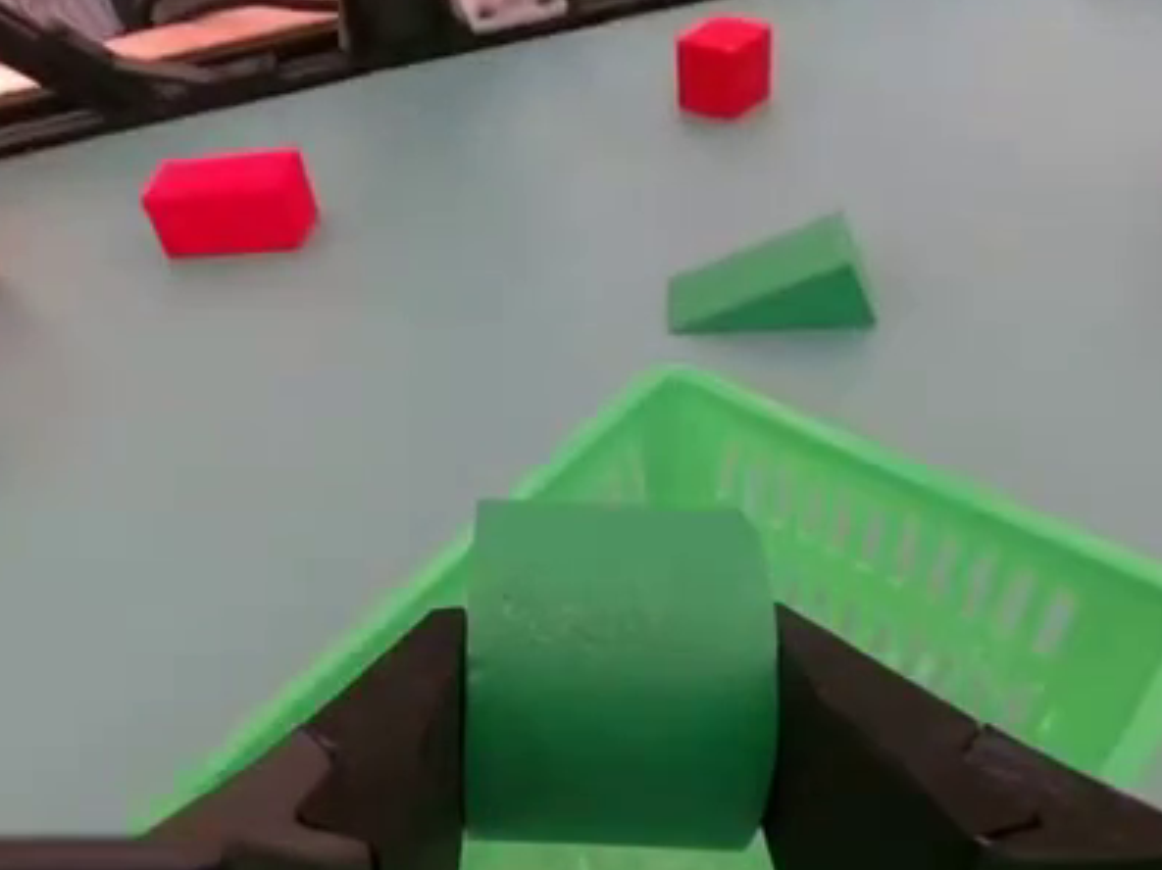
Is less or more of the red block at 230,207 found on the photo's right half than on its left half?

less

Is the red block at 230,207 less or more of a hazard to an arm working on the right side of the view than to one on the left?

less

